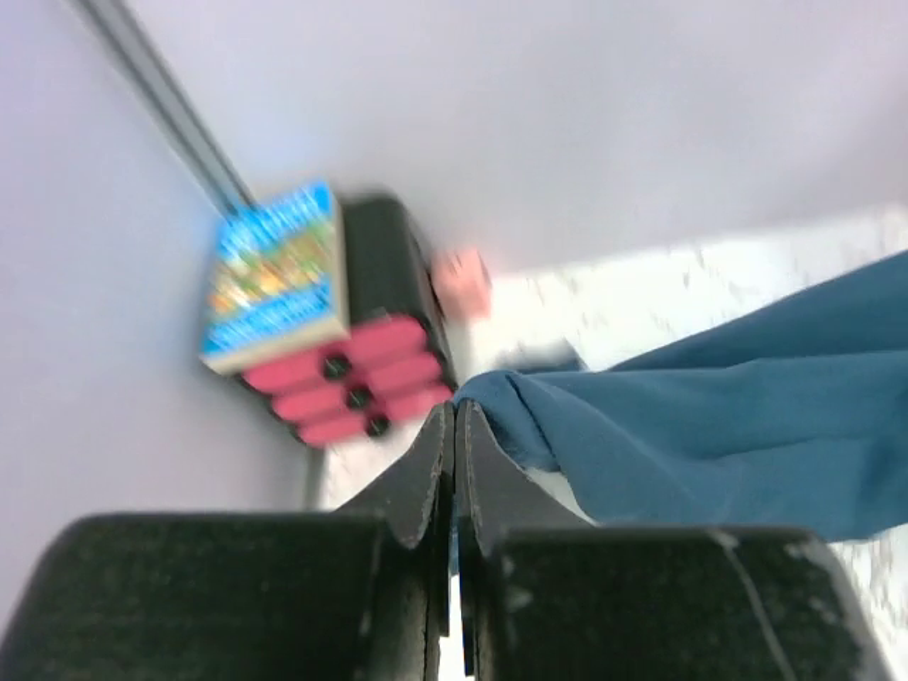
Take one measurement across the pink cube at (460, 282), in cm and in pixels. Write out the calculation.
Physical size ≈ 8.5 cm
Endpoints: (455, 253), (468, 318)
Apparent size = √((468 − 455)² + (318 − 253)²) = 66 px
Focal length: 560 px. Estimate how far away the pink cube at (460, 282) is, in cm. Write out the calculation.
Depth = focal length × physical size ÷ apparent size = 560 × 8.5 ÷ 66 = 72.1 cm
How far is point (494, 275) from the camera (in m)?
0.751
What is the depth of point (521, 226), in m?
0.684
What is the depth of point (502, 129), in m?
0.580
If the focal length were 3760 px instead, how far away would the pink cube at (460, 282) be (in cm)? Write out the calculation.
Depth = focal length × physical size ÷ apparent size = 3760 × 8.5 ÷ 66 = 484.2 cm
